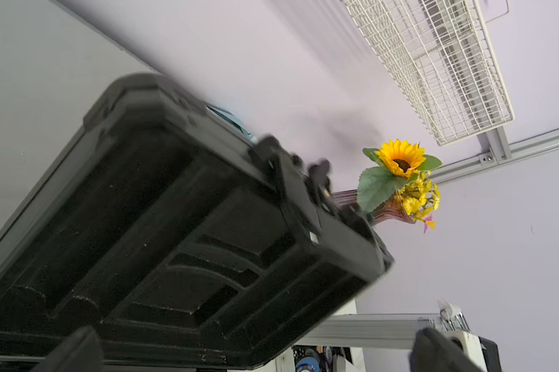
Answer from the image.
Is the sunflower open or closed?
Open, in full bloom
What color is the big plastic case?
Black
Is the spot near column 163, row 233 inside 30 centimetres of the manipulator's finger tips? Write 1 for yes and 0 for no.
1
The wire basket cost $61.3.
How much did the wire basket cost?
The wire basket cost $61.3.
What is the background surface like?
It is a plain, pale whitish-lavender surface.
